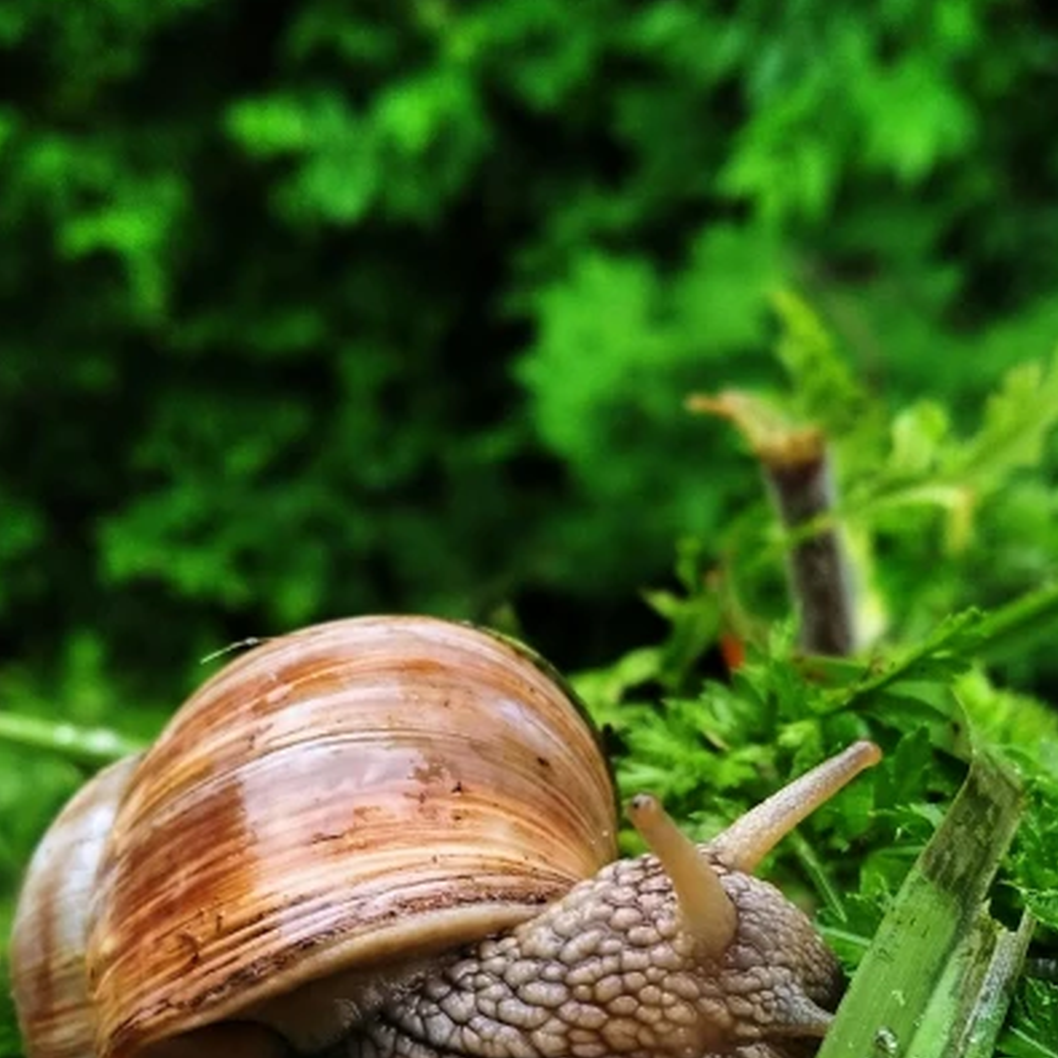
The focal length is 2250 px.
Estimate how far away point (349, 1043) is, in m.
0.141
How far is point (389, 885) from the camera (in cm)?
13.0
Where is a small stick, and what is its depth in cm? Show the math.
Pixel: (799, 518)
Edges: (751, 392), (850, 654)
Size in the image = √((850 - 751)² + (654 - 392)²) = 280 px
Physical size ≈ 2.4 cm
Distance from the camera = focal length × physical size / size in the image = 2250 × 2.4 / 280 = 19.3 cm
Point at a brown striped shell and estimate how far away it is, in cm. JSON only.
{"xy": [287, 879], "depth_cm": 13.0}
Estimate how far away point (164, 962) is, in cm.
13.1
